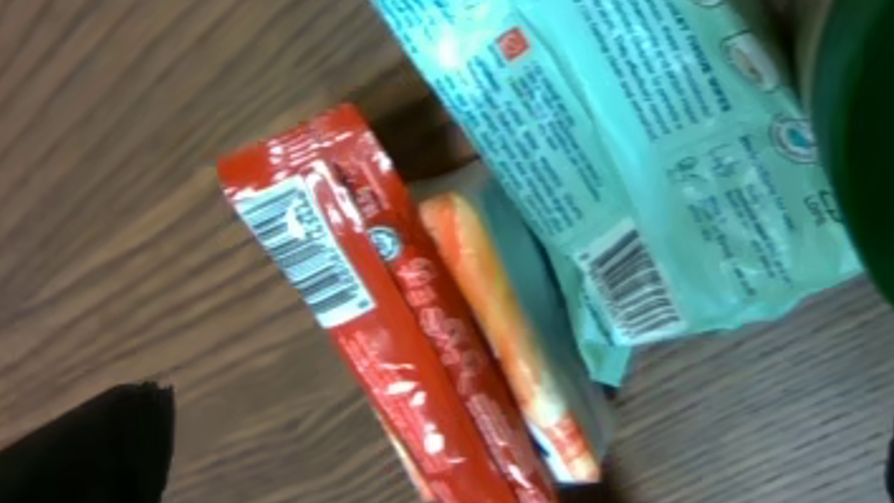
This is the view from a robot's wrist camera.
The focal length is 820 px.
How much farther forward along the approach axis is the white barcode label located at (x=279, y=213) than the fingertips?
0.074 m
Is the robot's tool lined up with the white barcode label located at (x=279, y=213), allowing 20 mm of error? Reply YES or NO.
NO
